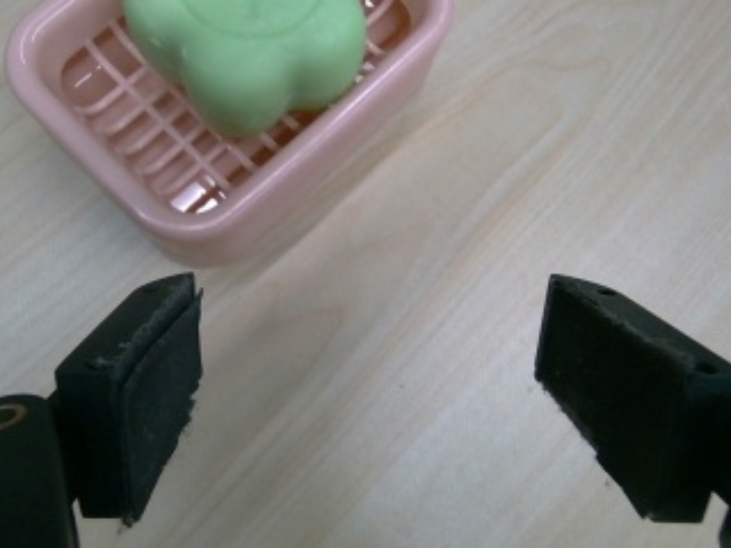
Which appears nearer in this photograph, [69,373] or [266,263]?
[69,373]

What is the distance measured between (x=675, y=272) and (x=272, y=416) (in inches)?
6.17

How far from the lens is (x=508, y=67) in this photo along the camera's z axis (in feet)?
0.637

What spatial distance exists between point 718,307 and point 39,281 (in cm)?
24.0

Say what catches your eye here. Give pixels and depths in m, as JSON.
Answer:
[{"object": "green flower-shaped soap", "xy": [245, 55], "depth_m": 0.120}, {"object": "pink slatted soap dish", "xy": [220, 215], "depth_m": 0.132}]

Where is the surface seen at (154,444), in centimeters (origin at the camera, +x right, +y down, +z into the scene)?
(-3.2, 2.6, 7.2)

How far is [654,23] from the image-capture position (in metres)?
0.210

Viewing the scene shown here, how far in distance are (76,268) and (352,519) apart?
0.120 metres

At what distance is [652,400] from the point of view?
2.88 inches

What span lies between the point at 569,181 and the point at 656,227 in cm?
3.8

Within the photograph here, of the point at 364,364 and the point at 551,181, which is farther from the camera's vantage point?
the point at 551,181

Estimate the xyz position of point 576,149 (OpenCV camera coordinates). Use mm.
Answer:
(80, -47, 194)

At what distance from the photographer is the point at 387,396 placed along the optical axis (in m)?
0.165

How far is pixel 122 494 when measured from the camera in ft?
0.214

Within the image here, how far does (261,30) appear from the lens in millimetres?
121

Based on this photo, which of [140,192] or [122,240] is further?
[122,240]

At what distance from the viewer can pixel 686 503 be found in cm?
7.3

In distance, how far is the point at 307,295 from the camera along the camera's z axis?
165 millimetres
